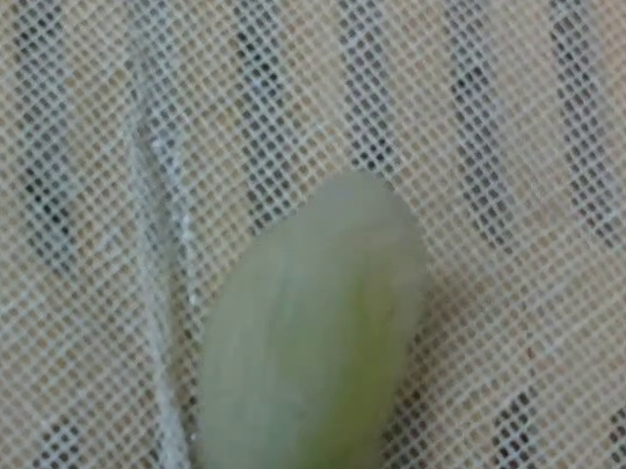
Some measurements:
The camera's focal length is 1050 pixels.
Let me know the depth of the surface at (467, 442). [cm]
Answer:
The surface at (467, 442) has a depth from the camera of 13cm.
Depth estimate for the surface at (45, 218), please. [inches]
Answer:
The surface at (45, 218) has a depth from the camera of 5in.
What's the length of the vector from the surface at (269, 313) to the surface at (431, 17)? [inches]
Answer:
From the surface at (269, 313) to the surface at (431, 17) it is 2in.
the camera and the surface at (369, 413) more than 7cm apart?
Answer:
yes
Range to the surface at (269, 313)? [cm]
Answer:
The depth of the surface at (269, 313) is 12cm.
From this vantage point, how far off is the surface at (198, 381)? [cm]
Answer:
Measured from the camera, the surface at (198, 381) is 12cm away.
